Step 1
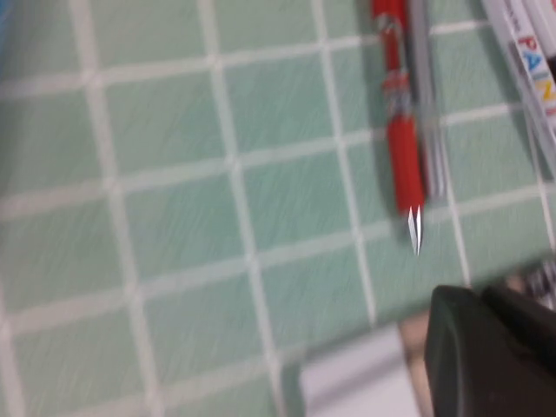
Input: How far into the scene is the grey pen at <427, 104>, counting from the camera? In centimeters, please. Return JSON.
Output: {"estimate_cm": 25.6}
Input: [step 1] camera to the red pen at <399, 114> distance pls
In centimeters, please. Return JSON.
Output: {"estimate_cm": 25.1}
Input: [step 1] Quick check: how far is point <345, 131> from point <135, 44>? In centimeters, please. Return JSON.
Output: {"estimate_cm": 10.1}
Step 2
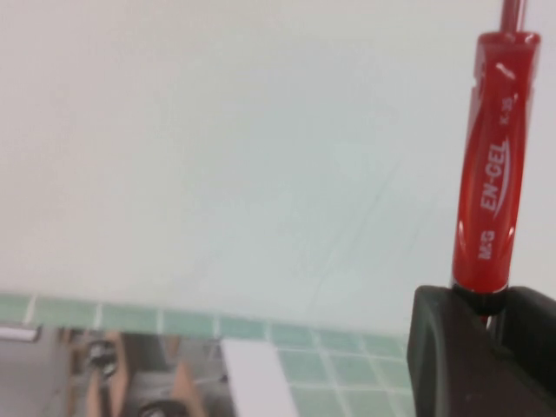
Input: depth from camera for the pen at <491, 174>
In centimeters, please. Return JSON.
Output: {"estimate_cm": 11.0}
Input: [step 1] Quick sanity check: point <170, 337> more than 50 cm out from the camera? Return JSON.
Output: {"estimate": false}
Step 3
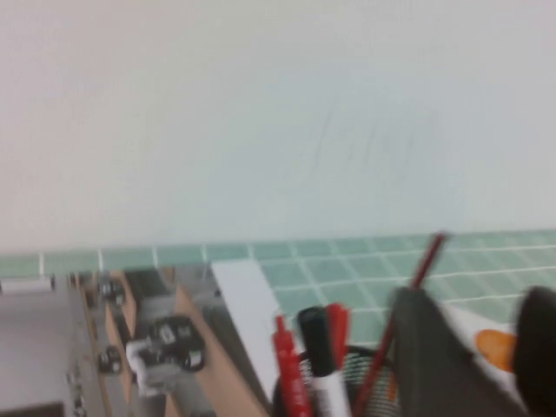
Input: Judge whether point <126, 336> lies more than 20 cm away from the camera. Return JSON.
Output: {"estimate": true}
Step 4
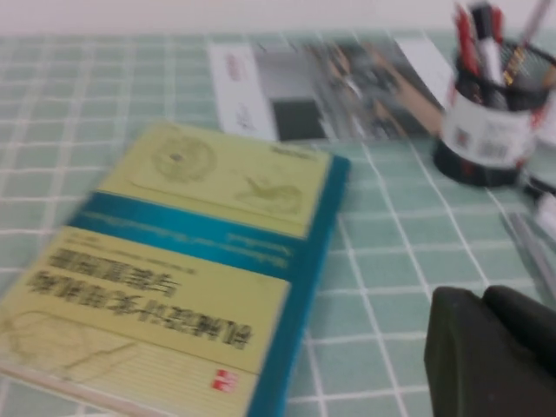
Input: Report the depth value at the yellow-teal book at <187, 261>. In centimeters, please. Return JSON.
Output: {"estimate_cm": 39.6}
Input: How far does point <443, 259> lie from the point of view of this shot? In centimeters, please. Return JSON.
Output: {"estimate_cm": 43.5}
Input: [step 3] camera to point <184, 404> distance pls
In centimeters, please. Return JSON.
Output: {"estimate_cm": 41.0}
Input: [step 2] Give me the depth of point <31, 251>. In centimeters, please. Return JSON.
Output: {"estimate_cm": 46.4}
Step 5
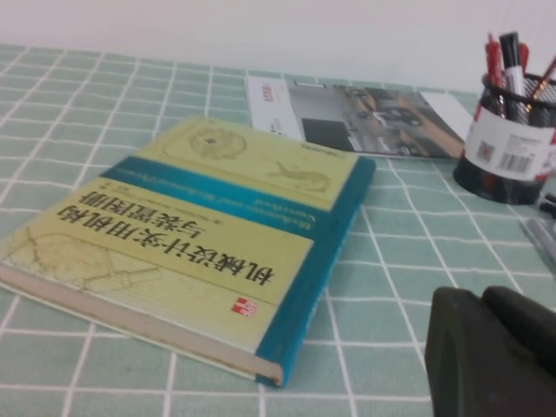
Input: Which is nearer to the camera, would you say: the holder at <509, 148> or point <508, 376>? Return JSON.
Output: {"estimate": "point <508, 376>"}
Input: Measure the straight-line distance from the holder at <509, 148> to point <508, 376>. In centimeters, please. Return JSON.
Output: {"estimate_cm": 46.3}
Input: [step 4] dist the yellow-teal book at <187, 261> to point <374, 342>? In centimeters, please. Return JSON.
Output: {"estimate_cm": 14.8}
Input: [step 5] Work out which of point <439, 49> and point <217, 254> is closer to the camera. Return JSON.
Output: {"estimate": "point <217, 254>"}
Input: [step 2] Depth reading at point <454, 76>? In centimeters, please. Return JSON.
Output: {"estimate_cm": 44.3}
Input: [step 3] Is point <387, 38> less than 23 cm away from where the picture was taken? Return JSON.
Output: {"estimate": false}
